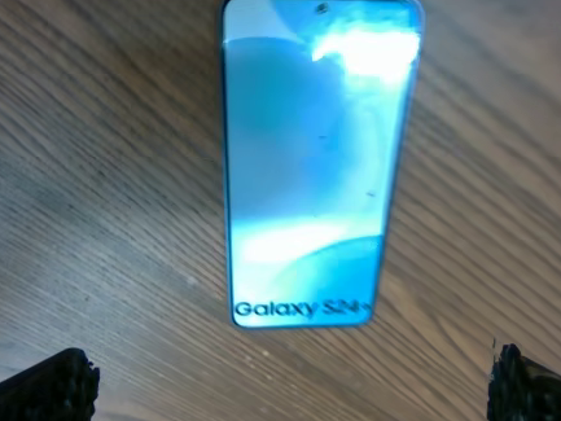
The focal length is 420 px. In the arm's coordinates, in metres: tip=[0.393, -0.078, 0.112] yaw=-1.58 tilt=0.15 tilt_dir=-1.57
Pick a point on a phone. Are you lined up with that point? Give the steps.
Phone: pixel (320, 49)
Spot straight below the gripper: (261, 200)
Error right in the image ≈ 0.024 m
Error up in the image ≈ 0.062 m
Image right, in the arm's axes = (cos(yaw), sin(yaw)) = (cos(-1.58), sin(-1.58)) = (-0.009, -1.000)
Image up, in the arm's axes = (-sin(yaw), cos(yaw)) = (1.000, -0.009)
Move = error right × image right + error up × image up = 0.024 × (-0.009, -1.000) + 0.062 × (1.000, -0.009) = (0.062, -0.025) m
New position = tip + move = (0.393, -0.078) + (0.062, -0.025) = (0.455, -0.103) m
Distance to move = √(0.062² + (-0.025)²) = 0.067 m
Lined up (within 0.02 m)? 0.067 ≥ 0.02, so no
